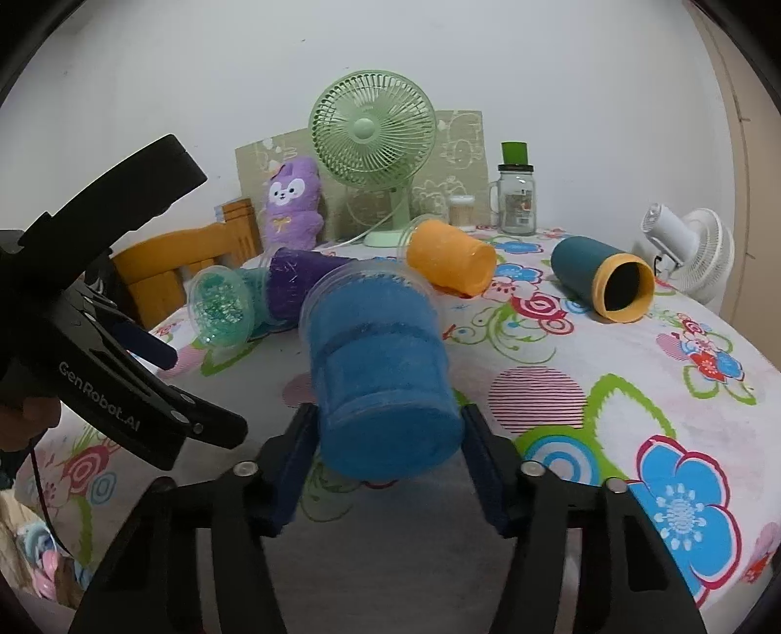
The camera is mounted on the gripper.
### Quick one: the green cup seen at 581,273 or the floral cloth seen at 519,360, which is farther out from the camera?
The green cup.

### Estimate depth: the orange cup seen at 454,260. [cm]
26.2 cm.

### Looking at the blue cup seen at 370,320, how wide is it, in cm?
5.3 cm.

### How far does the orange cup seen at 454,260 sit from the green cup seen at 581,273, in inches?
4.6 in.

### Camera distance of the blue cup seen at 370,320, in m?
0.115 m.

